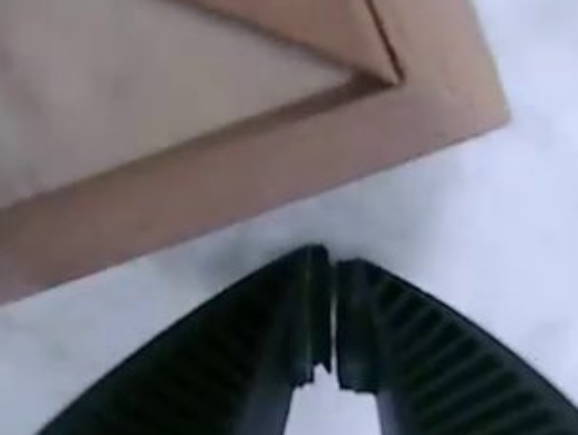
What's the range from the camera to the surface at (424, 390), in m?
0.100 m, roughly.
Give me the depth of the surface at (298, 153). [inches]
The camera is 4.2 in from the surface at (298, 153).
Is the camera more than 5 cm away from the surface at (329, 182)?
yes
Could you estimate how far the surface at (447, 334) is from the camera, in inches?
Somewhere near 4.2 in.
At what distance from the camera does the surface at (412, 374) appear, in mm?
The surface at (412, 374) sits about 102 mm away.
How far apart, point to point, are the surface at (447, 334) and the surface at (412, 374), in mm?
Roughly 8 mm in a straight line.
